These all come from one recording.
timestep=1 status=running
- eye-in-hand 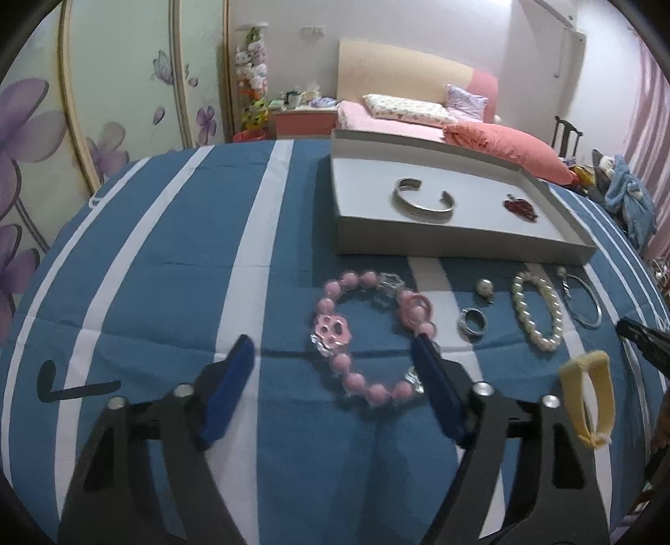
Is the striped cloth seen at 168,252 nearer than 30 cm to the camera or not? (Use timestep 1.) yes
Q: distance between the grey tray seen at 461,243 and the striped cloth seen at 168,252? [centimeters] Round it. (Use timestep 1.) 24
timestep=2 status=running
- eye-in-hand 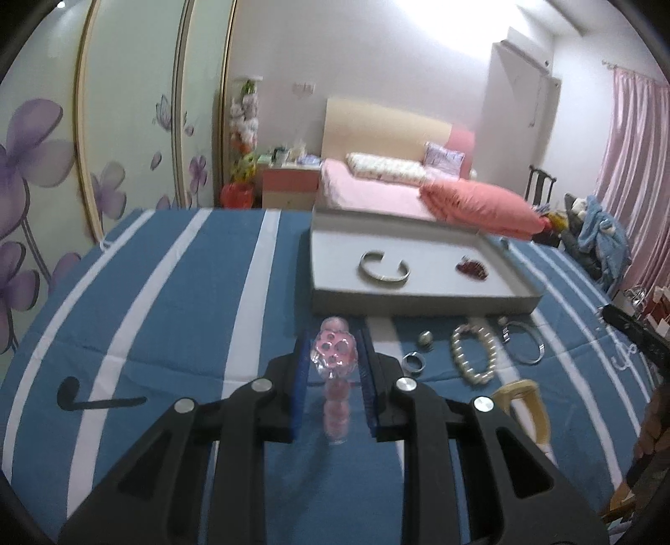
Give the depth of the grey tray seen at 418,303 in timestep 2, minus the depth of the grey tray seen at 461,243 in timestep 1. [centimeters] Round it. 7
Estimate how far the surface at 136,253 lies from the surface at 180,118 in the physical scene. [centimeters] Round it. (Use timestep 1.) 135
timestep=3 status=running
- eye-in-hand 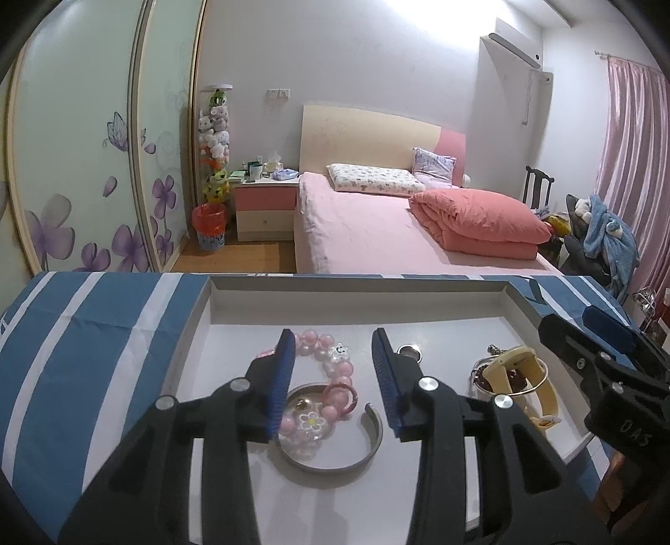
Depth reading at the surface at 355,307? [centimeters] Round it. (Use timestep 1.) 16
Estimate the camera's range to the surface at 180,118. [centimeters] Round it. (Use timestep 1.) 103
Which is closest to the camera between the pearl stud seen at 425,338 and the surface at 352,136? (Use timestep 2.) pearl stud seen at 425,338
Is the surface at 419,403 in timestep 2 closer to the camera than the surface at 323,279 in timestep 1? yes
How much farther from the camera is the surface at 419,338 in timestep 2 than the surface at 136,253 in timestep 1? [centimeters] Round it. 6
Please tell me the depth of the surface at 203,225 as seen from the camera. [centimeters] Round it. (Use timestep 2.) 38
